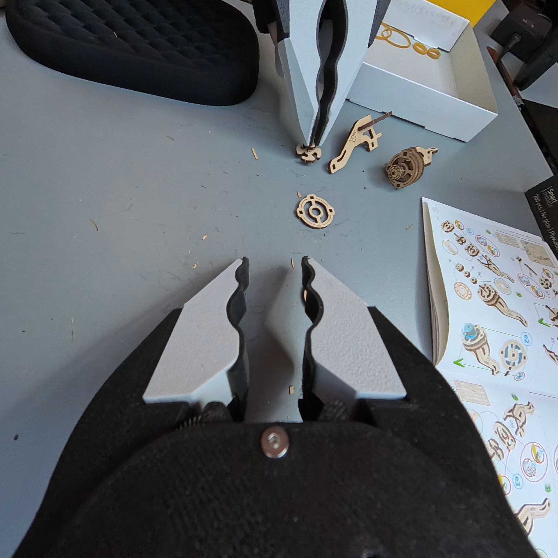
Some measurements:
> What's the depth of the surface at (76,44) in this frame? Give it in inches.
Around 6.5 inches.
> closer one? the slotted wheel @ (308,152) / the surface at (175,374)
The surface at (175,374) is in front.
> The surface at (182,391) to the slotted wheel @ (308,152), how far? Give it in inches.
About 7.8 inches apart.
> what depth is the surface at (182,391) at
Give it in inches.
It's roughly 2.5 inches from the lens.
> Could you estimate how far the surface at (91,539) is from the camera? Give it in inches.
1.5 inches or so.
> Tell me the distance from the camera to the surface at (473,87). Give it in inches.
11.0 inches from the camera.
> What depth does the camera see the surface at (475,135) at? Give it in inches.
Roughly 10.2 inches from the viewpoint.
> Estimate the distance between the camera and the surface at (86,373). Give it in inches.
The camera is 4.7 inches from the surface at (86,373).
